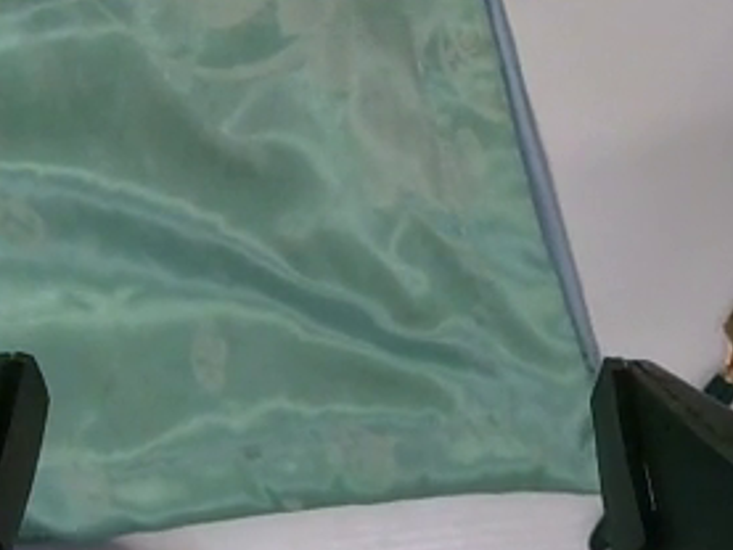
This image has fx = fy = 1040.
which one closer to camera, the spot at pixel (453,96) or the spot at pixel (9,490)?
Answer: the spot at pixel (9,490)
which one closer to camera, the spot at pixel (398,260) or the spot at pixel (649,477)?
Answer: the spot at pixel (649,477)
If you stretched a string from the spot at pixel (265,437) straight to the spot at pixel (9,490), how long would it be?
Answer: 10.4 in
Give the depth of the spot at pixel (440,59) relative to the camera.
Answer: 14.5 in
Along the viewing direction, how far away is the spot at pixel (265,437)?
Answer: 15.9 in
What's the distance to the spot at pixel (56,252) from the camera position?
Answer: 16.5 in
